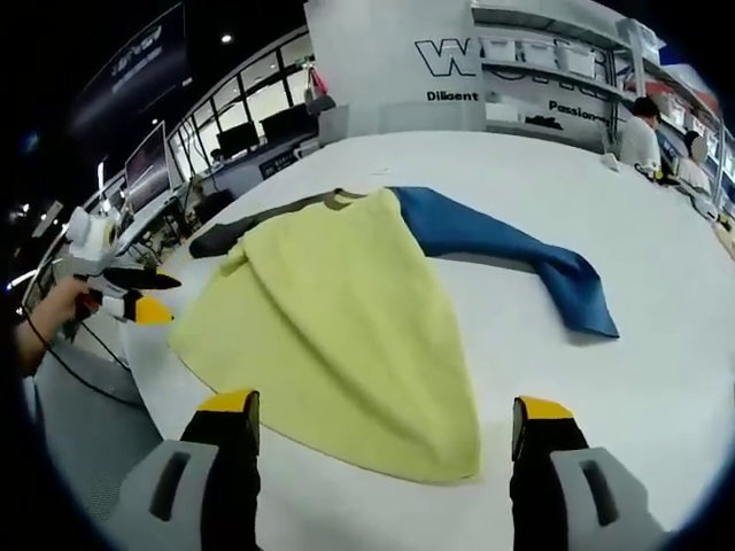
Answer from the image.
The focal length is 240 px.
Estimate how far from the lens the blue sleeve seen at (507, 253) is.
21.0 centimeters.
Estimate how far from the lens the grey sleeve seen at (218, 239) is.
38.2 centimeters.
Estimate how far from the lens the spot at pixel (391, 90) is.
190.9 centimeters.
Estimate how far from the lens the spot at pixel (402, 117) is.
98.5 centimeters.
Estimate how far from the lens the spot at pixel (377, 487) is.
10.5 centimeters.
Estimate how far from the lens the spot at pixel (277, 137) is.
282.0 centimeters.
